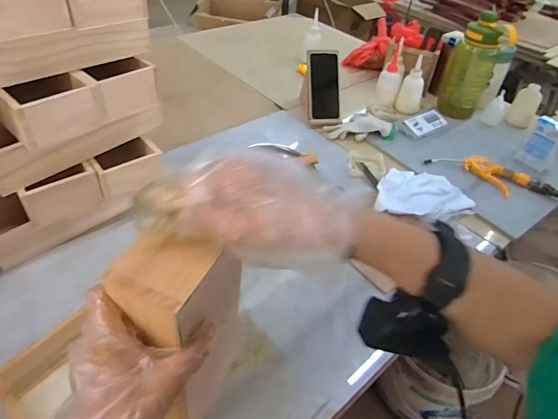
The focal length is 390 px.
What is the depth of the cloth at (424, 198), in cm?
77.7
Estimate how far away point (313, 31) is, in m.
1.210
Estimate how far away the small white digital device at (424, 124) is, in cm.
98.7
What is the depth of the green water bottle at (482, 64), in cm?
100.9
